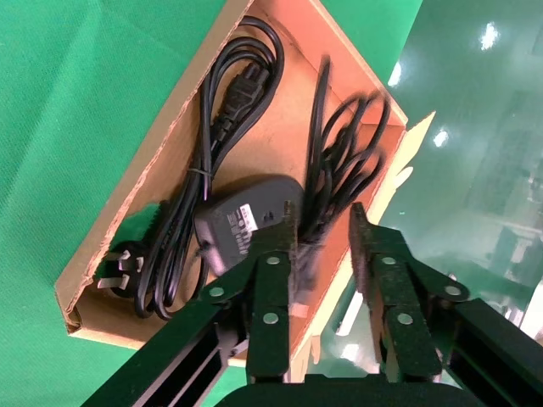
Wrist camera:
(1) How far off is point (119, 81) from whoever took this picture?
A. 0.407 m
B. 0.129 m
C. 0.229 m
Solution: C.
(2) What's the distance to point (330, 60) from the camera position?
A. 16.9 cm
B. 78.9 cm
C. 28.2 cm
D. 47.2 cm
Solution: C.
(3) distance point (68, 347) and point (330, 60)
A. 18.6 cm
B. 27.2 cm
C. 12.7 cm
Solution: B.
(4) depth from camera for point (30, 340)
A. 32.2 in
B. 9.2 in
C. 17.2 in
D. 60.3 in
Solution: B.
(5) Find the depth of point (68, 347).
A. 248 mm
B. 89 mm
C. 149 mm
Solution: A.
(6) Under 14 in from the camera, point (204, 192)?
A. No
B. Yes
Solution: B.
